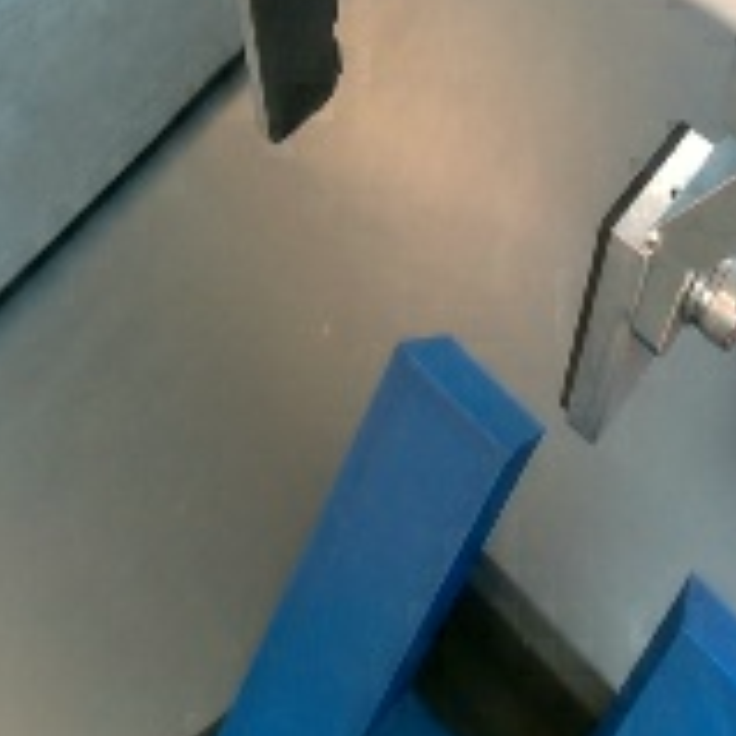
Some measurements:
Prompt: What's the camera depth reading for the surface at (580, 562) in mm? Tell me briefly.
Response: The depth is 230 mm.

Prompt: Determine whether the surface at (530, 557) is positioned at a distance of less than 100 mm from the camera.
Response: No

Prompt: Estimate the real-world distance between the surface at (317, 127) and the surface at (687, 446). Answer in mm. Tell me briefly.
Response: Estimated: 170 mm.

Prompt: What is the distance between the camera and the surface at (409, 85) in mm? Tell me briefly.
Response: It's 306 mm away.

Prompt: Looking from the camera, how much further away is the surface at (317, 127) than the surface at (289, 659) in mm? Tell me briefly.
Response: My estimate is 128 mm.

Prompt: Depth to the surface at (182, 409), please. Answer in mm. Tell me briefly.
Response: Looks like 255 mm.

